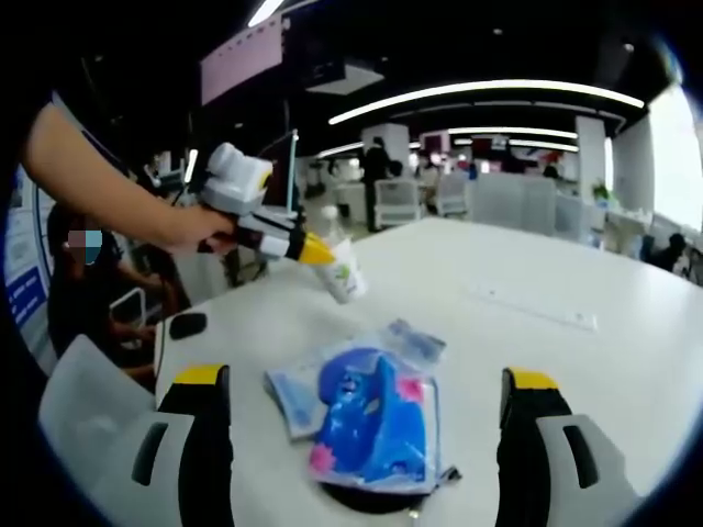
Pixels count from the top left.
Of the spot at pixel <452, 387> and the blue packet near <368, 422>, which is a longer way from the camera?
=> spot at pixel <452, 387>
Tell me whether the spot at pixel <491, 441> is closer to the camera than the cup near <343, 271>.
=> yes
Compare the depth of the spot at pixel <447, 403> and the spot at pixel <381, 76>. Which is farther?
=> spot at pixel <381, 76>
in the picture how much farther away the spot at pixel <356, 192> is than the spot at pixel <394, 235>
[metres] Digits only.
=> 3.558
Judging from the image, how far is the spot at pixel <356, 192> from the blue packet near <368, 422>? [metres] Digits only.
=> 4.536
